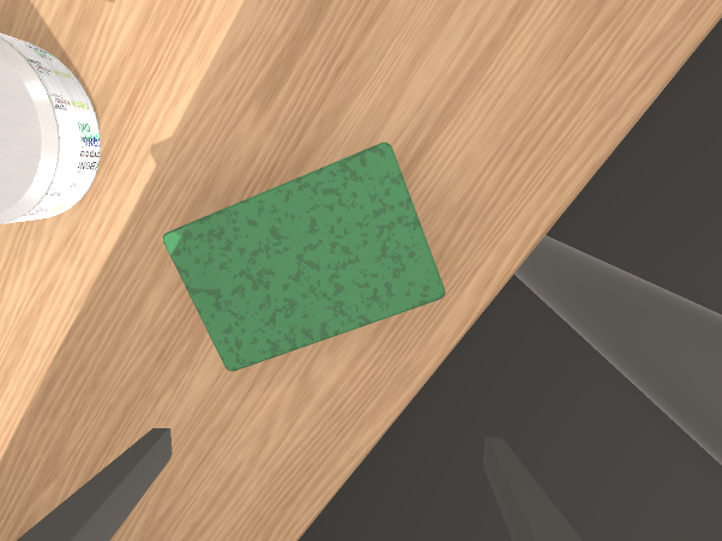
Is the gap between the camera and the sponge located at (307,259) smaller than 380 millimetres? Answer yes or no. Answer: yes
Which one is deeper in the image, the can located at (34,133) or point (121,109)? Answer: point (121,109)
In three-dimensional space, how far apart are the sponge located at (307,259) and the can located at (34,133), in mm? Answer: 126 millimetres
